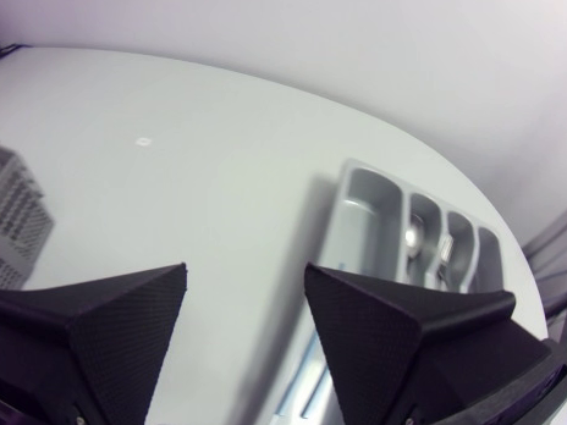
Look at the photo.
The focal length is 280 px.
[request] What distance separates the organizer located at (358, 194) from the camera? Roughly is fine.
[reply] 362 millimeters
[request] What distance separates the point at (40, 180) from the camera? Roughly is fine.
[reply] 272 millimeters
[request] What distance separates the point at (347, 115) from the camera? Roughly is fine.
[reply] 500 millimeters
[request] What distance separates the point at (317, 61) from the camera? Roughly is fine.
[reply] 480 millimeters
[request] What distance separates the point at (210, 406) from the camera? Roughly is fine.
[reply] 198 millimeters
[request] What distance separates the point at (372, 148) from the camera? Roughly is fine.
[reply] 456 millimeters
